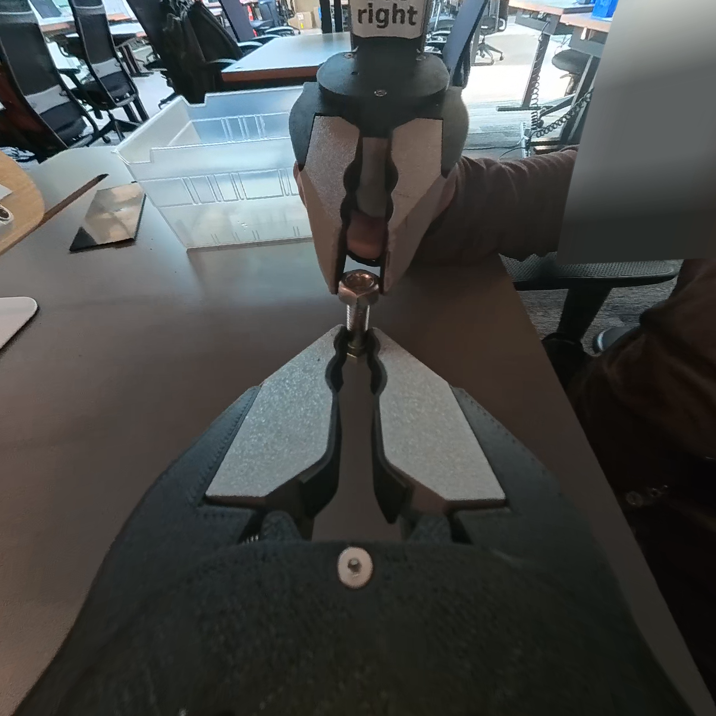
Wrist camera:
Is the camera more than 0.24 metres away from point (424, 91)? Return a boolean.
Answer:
false
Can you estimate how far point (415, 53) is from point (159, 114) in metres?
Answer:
0.319 metres
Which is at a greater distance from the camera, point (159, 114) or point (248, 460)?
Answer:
Looks like point (159, 114).
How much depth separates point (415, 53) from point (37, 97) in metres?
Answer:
The gap is 1.622 metres.
